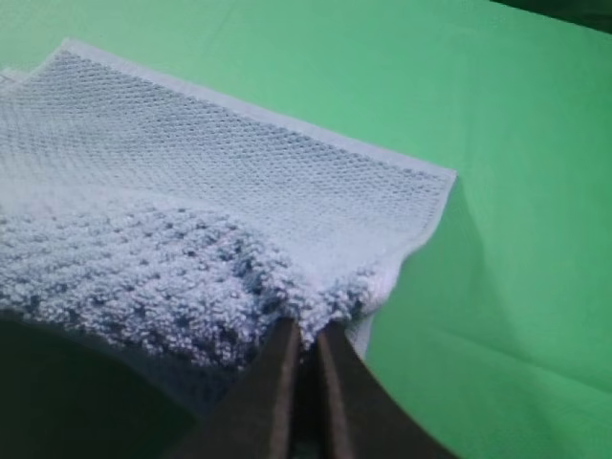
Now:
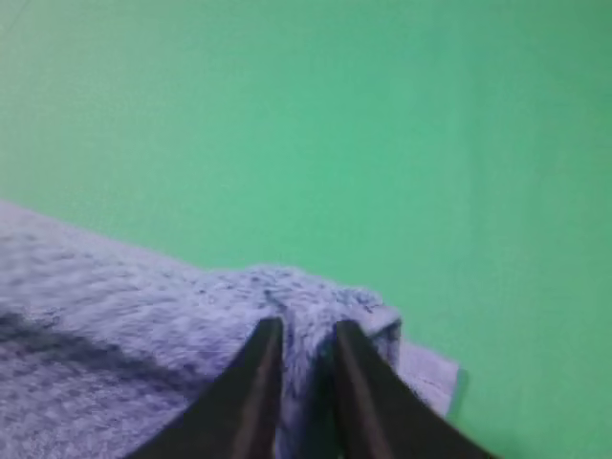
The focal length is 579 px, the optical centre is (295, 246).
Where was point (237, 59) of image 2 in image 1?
[331, 49]
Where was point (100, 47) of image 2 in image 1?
[242, 35]
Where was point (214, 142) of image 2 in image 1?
[315, 98]
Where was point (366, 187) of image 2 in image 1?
[413, 131]
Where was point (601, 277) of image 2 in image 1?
[560, 191]
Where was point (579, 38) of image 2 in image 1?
[560, 49]
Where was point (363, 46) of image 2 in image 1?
[415, 45]
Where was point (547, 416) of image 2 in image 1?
[518, 265]
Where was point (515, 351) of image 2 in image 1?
[502, 228]
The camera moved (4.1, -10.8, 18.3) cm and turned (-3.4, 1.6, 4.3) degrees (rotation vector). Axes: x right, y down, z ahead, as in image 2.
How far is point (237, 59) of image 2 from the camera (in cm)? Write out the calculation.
Match in image 1: (331, 49)
Lens distortion: small
Corrected for the turn = (331, 49) rotated by (3.4, -1.6, -4.3) degrees = (299, 8)
Shift in x = 299 - 237 = 62 px
Pixels from centre = 299 - 295 = 4 px
Depth = (focal length × move right - pixels from centre × move ahead) / shift = (579 × 4.1 - 4 × 18.3) / 62 = (2373.9 - 73.2) / 62 = 2300.7 / 62 = 37.1 cm
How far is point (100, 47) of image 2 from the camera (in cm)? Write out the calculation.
Match in image 1: (242, 35)
Lens distortion: small
Corrected for the turn = (242, 35) rotated by (3.4, -1.6, -4.3) degrees = (207, 0)
Shift in x = 207 - 100 = 107 px
Pixels from centre = 207 - 295 = -88 px
Depth = (focal length × move right - pixels from centre × move ahead) / shift = (579 × 4.1 - (-88) × 18.3) / 107 = (2373.9 - (-1610.4)) / 107 = 3984.3 / 107 = 37.2 cm
